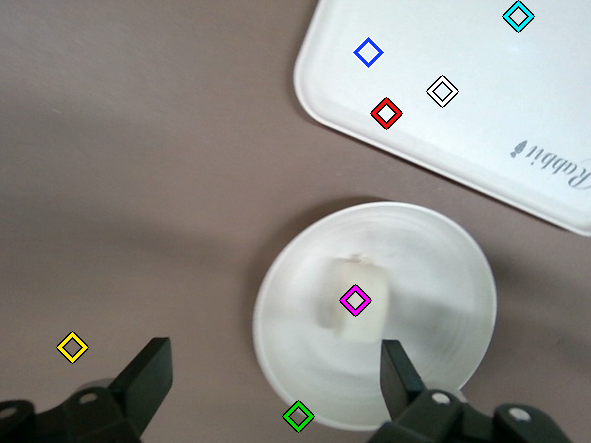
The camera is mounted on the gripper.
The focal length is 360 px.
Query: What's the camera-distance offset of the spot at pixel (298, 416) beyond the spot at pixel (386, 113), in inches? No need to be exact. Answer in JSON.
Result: {"value_in": 2}
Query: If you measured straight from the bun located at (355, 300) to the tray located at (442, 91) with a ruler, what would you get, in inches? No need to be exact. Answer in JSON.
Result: {"value_in": 7}
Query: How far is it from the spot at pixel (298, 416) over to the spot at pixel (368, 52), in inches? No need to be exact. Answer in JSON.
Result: {"value_in": 12}
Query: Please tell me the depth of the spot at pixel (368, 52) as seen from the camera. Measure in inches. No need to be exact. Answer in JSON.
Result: {"value_in": 10}
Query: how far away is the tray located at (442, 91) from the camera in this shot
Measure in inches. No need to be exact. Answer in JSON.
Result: {"value_in": 11}
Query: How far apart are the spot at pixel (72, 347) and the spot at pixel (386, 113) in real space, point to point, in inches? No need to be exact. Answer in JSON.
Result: {"value_in": 12}
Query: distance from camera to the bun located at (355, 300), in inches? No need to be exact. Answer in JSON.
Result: {"value_in": 11}
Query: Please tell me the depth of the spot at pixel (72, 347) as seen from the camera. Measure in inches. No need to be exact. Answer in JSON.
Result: {"value_in": 12}
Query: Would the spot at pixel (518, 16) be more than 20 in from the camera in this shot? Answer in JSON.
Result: {"value": false}
